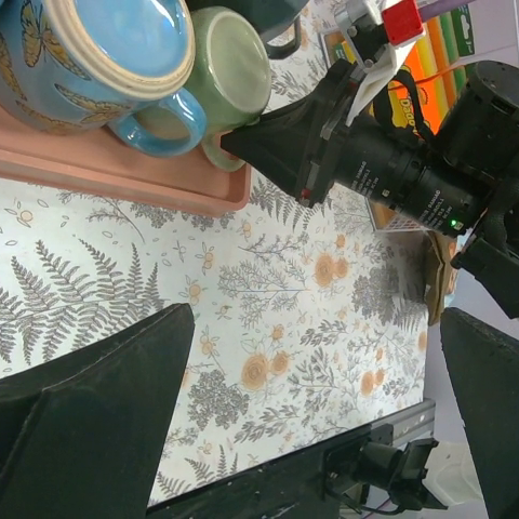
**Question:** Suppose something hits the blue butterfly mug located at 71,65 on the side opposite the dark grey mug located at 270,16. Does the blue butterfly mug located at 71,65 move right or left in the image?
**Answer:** right

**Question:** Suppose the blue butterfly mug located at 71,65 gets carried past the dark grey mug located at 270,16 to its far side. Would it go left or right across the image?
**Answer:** right

